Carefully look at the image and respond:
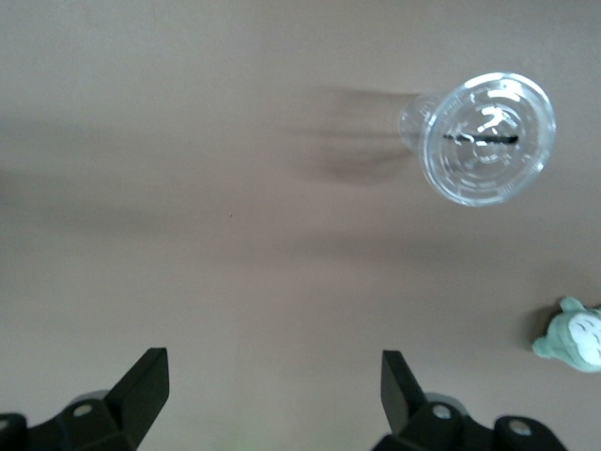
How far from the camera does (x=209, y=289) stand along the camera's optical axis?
0.469 meters

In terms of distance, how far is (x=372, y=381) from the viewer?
21.15 inches

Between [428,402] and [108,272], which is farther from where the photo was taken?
[108,272]

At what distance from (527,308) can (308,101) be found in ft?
1.342

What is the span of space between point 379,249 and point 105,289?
35.4 cm

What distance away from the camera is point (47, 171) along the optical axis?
0.405m

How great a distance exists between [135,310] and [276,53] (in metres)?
0.363

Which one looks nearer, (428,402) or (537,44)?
(428,402)

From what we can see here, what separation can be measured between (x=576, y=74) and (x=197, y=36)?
404 mm

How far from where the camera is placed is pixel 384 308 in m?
0.491

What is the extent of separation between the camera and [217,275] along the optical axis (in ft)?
1.515

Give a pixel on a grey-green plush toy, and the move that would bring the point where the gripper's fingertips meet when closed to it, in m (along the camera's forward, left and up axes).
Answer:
[573,336], offset (0.289, -0.351, -0.079)

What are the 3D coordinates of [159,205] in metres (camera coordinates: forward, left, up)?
(0.425, 0.168, 0.025)

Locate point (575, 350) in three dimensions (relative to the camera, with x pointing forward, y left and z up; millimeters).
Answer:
(451, -342, -155)

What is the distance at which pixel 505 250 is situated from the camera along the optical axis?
1.530ft

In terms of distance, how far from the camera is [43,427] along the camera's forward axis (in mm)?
104

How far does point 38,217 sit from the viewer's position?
424 mm

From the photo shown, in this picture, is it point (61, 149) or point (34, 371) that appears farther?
point (34, 371)
